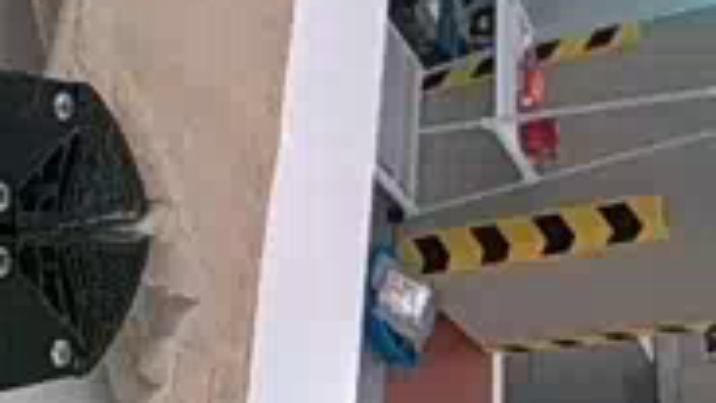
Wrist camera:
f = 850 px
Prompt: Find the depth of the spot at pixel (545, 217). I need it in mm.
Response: 2354 mm, roughly.

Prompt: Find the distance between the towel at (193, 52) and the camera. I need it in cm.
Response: Its depth is about 47.5 cm.

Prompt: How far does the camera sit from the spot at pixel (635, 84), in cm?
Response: Approximately 244.0 cm.

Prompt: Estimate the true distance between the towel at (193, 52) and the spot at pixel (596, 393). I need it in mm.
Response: About 4531 mm, straight-line.

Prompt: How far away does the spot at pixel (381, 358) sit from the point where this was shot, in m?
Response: Approximately 2.384 m.

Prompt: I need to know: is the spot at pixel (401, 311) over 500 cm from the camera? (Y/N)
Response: N

